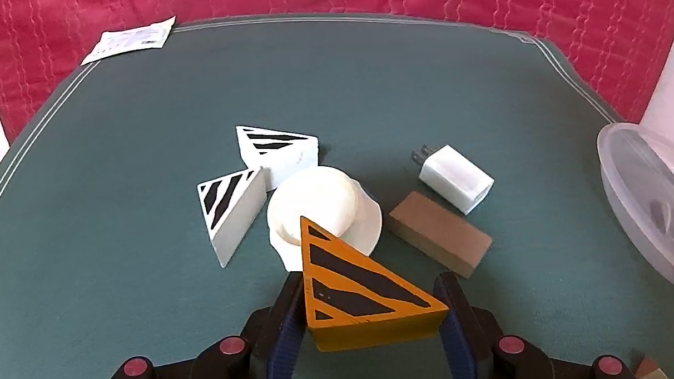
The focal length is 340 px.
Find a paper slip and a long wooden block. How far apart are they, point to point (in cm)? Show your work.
Paper slip: pixel (131, 45), depth ~ 37.8 cm
Long wooden block: pixel (440, 234), depth ~ 19.5 cm
Difference in the image plane ~ 46.2 cm
Depth difference = 37.8 - 19.5 = 18.3 cm
Straight-line distance = sqrt(difference in the image plane**2 + depth difference**2) = sqrt(46.2**2 + 18.3**2) = 49.7 cm
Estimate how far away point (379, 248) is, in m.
0.20
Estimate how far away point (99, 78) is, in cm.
31.9
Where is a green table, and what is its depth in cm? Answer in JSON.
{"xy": [95, 273], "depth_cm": 15.8}
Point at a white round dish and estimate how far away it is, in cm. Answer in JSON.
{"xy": [326, 214], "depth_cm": 17.1}
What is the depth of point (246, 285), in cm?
17.3
